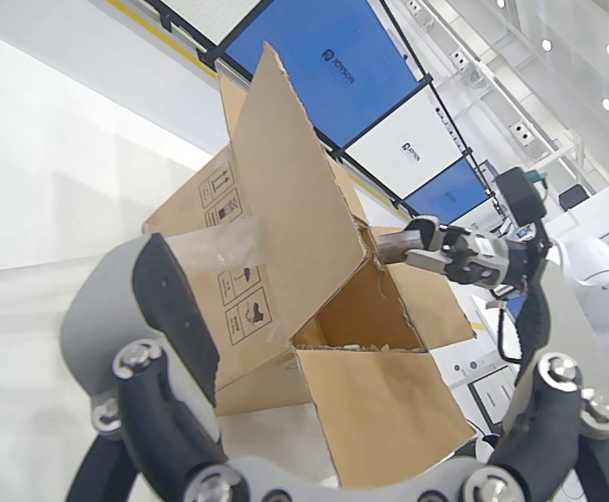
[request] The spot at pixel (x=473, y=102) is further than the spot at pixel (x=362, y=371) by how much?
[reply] 6.057 m
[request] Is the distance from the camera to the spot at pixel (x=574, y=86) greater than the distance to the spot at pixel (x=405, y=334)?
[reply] Yep
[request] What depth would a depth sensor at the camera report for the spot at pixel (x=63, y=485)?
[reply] 0.283 m
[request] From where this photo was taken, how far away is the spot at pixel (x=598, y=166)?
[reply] 5.663 m
